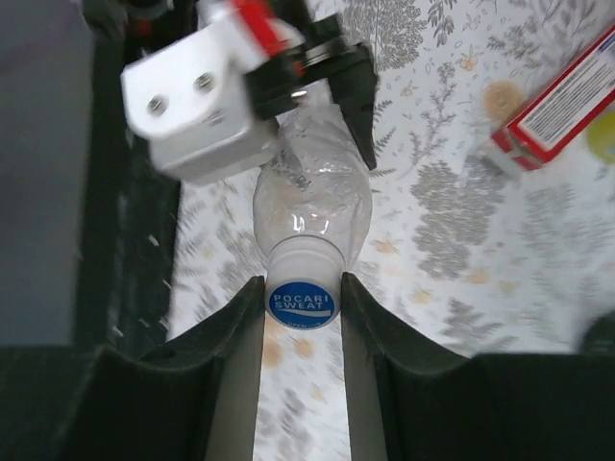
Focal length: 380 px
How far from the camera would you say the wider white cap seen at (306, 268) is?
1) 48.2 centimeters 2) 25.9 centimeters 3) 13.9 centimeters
3
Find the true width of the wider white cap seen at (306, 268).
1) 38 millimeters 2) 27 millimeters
2
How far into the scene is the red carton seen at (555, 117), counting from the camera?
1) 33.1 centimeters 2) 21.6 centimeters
1
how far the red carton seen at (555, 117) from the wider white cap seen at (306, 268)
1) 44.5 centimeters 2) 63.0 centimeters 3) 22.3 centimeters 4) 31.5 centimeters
4
